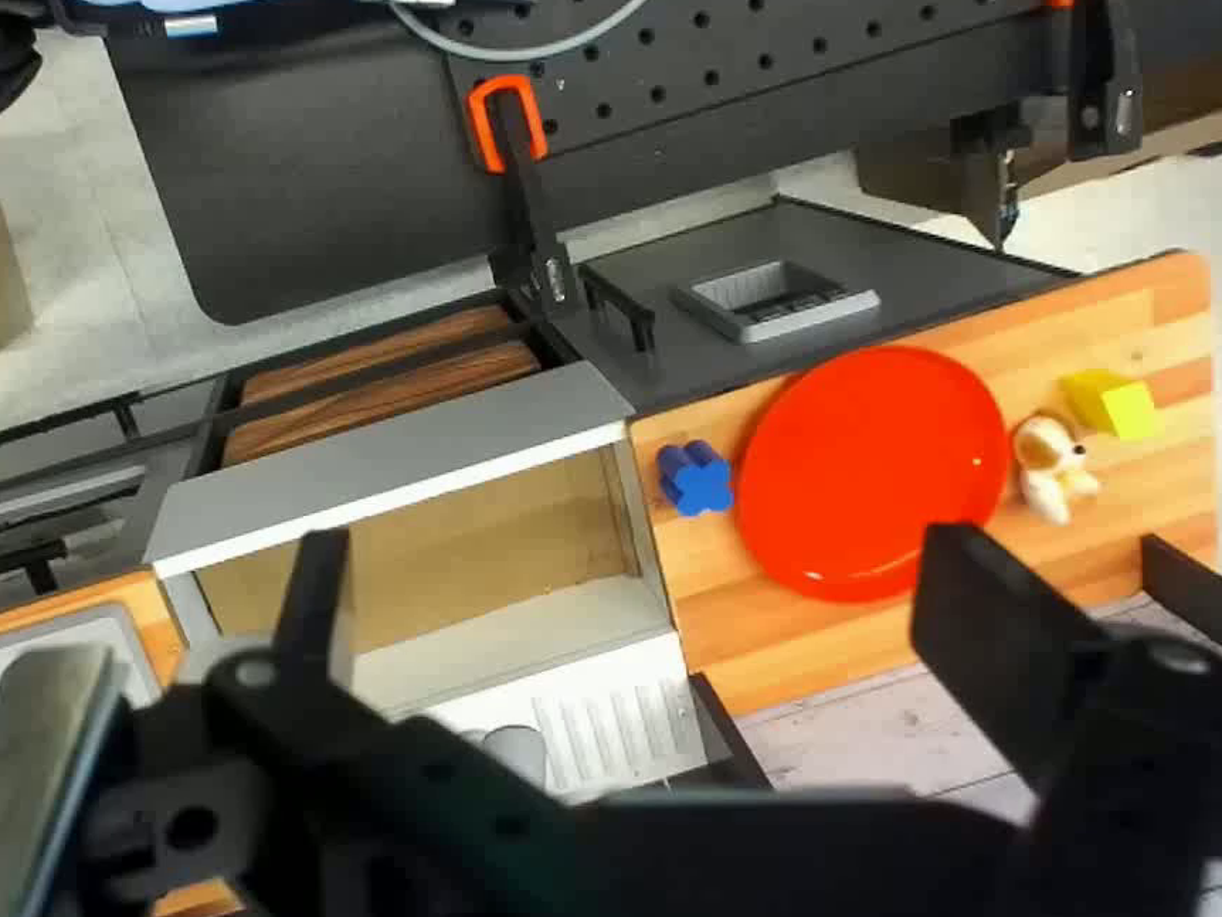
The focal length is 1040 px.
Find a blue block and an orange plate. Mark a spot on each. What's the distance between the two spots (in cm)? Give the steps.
Blue block: pixel (692, 467), depth ≈ 69.1 cm
Orange plate: pixel (881, 449), depth ≈ 71.1 cm
Difference across the image ≈ 13.4 cm
Depth difference = 71.1 - 69.1 = 2.0 cm
Distance = sqrt(difference across the image^2 + depth difference^2) = sqrt(13.4^2 + 2.0^2) = 13.5 cm
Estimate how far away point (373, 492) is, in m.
0.740
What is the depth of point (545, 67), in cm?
48.4
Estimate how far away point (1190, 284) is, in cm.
69.2
